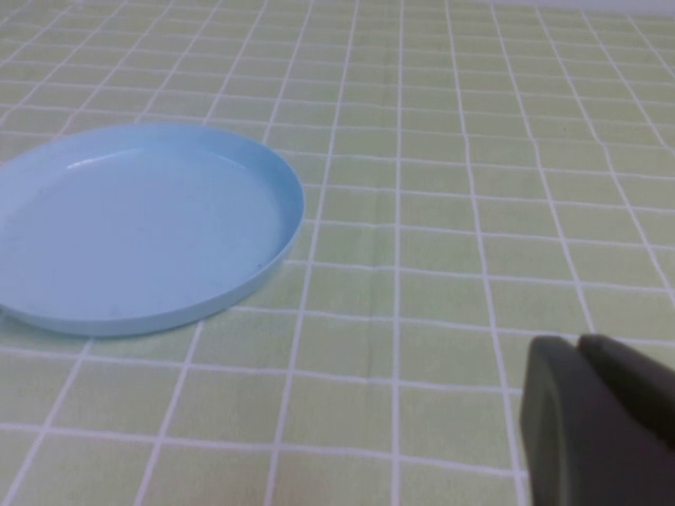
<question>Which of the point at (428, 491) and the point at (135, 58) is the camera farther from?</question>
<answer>The point at (135, 58).</answer>
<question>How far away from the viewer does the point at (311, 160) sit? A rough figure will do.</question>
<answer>Roughly 446 millimeters.</answer>
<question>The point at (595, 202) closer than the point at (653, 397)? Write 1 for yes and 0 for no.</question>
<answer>0</answer>
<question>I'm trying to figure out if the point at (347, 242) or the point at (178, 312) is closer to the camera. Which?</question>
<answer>The point at (178, 312).</answer>
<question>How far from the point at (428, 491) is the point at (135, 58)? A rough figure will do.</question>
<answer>Roughly 466 millimeters.</answer>
